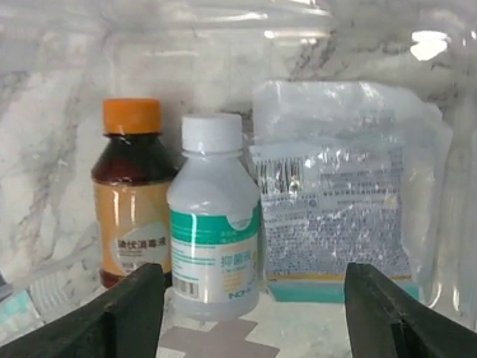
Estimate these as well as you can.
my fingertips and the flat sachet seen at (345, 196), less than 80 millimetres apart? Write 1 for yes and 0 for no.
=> 0
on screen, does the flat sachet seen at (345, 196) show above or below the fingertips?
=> above
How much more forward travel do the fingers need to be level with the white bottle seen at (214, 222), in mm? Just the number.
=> 65
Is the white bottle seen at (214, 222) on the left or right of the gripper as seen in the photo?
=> left
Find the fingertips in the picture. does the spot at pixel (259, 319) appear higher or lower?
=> lower
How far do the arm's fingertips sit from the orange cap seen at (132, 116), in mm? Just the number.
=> 132
